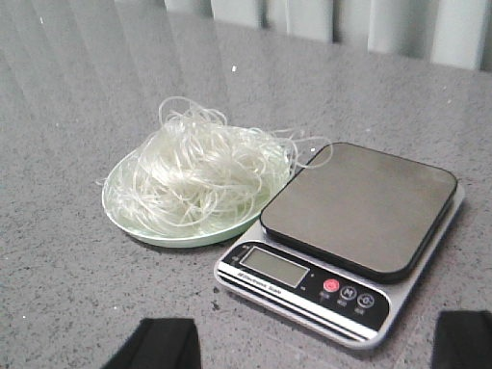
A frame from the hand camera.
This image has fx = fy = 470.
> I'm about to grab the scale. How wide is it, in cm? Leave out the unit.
14.1
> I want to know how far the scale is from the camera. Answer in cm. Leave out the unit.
36.7
